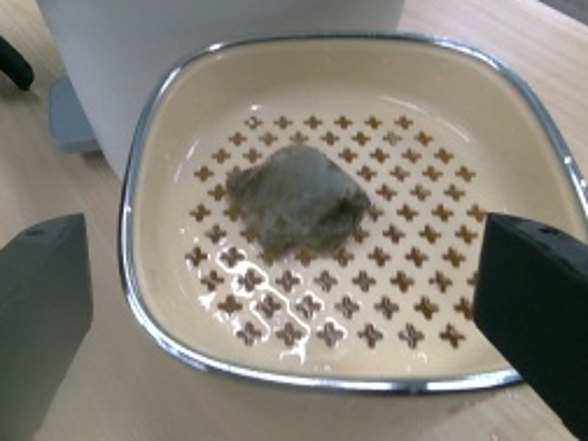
depth reading for the surface at <99, 379>: 25.0 centimetres
depth reading for the surface at <456, 262>: 18.4 centimetres
depth reading for the surface at <124, 199>: 15.8 centimetres
depth reading for the surface at <248, 26>: 21.2 centimetres
depth reading for the surface at <162, 33>: 20.9 centimetres
depth reading for the surface at <255, 73>: 21.1 centimetres
